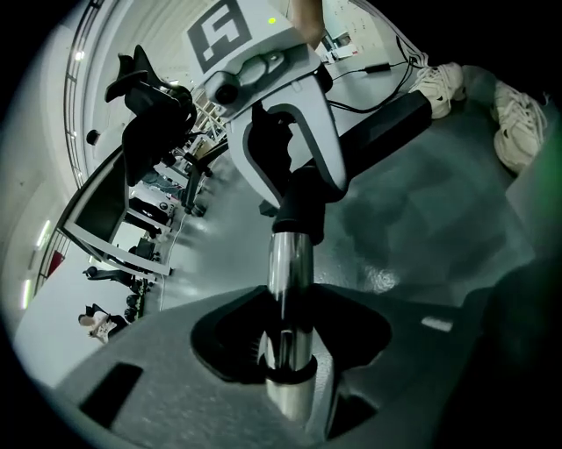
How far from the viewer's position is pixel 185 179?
966 millimetres

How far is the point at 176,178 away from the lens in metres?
0.911

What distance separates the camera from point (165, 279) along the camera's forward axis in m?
0.688

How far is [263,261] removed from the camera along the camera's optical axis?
256mm

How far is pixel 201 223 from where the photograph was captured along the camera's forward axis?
59.2cm

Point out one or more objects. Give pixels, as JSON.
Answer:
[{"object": "tube", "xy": [289, 289]}]

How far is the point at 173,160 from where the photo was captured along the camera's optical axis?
61.3 centimetres

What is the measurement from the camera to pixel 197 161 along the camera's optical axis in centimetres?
70.2

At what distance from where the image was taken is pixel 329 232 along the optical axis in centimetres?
20.6

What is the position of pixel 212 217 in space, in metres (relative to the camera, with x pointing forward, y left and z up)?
(0.520, 0.303, 0.019)
